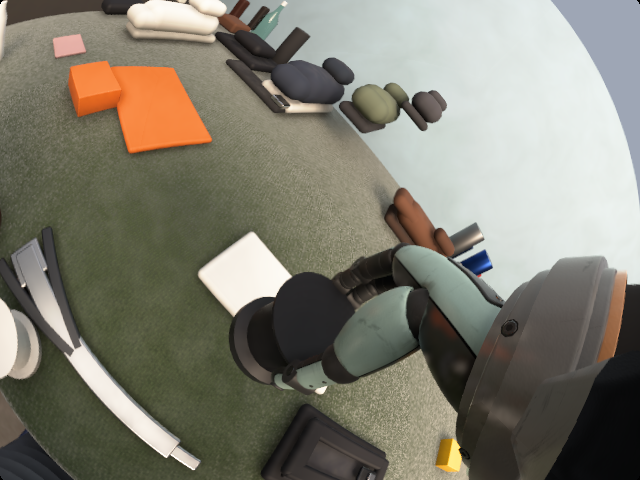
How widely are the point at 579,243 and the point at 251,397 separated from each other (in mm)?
2261

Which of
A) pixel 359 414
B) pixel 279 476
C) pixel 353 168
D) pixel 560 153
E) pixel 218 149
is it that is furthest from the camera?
pixel 560 153

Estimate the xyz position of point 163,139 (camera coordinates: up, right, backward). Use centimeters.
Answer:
(17.9, -27.8, -33.7)

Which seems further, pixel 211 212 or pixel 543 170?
pixel 543 170

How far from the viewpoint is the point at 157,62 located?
16.13 inches

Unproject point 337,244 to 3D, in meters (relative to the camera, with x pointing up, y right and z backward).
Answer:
(-0.011, 0.041, -0.563)

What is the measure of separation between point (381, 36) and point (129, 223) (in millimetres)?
1682

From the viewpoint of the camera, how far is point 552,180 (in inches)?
41.00

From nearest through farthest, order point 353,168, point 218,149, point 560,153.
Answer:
point 218,149 → point 353,168 → point 560,153

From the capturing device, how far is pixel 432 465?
39.9cm

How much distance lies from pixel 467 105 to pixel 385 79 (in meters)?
0.55

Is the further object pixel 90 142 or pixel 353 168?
pixel 353 168

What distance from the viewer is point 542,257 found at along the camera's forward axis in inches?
50.57

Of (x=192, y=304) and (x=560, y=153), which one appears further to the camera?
(x=560, y=153)

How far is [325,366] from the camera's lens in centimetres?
8.6

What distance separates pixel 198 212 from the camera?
34.9cm

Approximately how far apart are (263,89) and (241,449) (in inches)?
34.63

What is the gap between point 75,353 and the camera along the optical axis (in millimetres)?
138

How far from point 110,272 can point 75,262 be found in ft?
0.17

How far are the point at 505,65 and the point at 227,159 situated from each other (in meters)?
1.66

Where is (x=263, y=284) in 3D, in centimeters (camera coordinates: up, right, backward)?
(-6.8, -8.6, -35.6)

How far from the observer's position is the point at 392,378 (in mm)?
470

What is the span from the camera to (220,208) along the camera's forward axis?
0.38 meters
